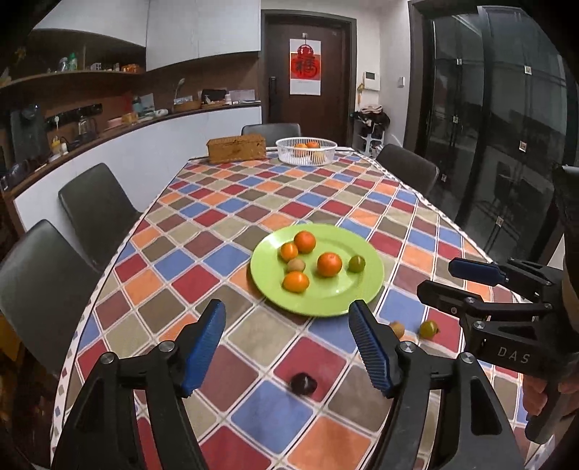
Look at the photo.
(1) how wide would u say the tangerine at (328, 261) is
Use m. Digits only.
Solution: 0.040
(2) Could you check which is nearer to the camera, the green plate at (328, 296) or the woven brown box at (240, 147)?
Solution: green plate
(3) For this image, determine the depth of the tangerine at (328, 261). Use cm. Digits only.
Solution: 34.0
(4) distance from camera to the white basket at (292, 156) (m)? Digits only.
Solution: 0.833
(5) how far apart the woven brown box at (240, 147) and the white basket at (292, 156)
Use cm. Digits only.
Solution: 23.5
